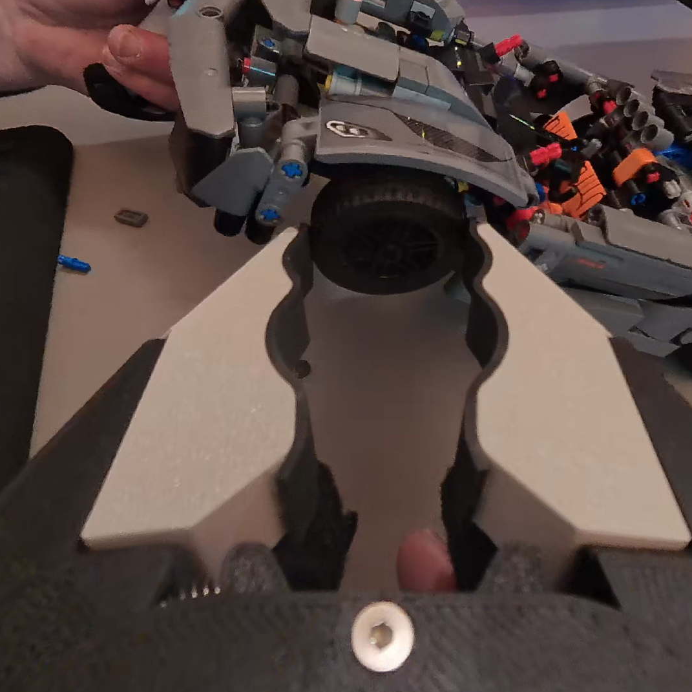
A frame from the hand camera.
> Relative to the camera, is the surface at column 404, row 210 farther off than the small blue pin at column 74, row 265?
Nope.
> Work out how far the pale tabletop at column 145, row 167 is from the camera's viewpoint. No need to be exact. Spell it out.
Thirty-two centimetres.
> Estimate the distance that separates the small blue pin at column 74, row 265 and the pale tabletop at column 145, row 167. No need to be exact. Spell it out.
Eight centimetres.
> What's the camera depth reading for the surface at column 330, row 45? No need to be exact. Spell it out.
Thirteen centimetres.
